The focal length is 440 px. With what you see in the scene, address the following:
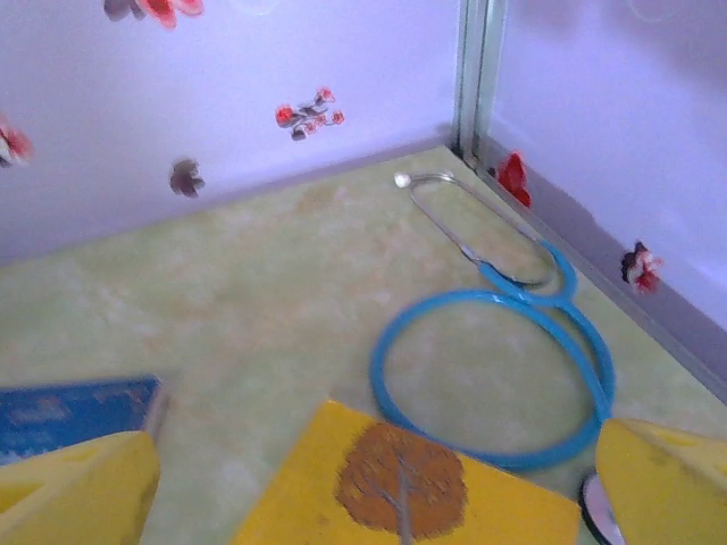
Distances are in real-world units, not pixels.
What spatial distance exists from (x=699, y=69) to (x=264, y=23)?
12.91 inches

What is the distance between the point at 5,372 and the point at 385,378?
0.273m

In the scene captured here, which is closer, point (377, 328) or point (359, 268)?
point (377, 328)

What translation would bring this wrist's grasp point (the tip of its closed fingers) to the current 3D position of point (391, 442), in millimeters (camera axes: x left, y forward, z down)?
(-12, 149, 56)

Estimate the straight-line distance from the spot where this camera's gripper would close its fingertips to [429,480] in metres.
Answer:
0.152

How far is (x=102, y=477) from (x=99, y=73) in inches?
15.22

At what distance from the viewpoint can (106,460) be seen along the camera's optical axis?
78 millimetres

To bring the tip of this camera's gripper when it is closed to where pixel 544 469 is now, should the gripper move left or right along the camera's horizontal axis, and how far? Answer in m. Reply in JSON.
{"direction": "right", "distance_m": 0.095}

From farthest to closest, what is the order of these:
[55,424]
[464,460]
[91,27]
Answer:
[91,27], [55,424], [464,460]

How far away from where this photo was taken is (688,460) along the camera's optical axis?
7.0cm

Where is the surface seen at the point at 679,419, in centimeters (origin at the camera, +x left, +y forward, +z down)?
(-18.2, 25.5, 8.5)

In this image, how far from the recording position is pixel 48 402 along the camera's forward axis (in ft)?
0.911

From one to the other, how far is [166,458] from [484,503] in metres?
0.182

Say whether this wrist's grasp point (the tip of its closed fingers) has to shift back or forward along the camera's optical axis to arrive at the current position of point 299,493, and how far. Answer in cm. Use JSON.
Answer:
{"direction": "forward", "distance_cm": 13.6}

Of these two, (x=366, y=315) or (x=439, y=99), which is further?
(x=439, y=99)

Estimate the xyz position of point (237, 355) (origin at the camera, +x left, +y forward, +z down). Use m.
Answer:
(0.090, 0.310, 0.058)

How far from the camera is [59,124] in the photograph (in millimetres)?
371

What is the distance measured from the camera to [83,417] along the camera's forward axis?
267 millimetres

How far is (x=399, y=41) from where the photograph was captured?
434 millimetres

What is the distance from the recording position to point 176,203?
45.1 centimetres

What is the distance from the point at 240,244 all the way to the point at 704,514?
0.374 meters

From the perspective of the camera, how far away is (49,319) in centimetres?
34.8

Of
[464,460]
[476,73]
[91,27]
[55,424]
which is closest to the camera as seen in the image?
[464,460]

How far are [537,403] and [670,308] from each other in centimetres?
16.4

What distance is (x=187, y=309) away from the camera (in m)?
0.345

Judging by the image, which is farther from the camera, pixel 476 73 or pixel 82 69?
pixel 476 73

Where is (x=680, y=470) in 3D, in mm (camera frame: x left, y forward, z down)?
(-50, 69, 31)
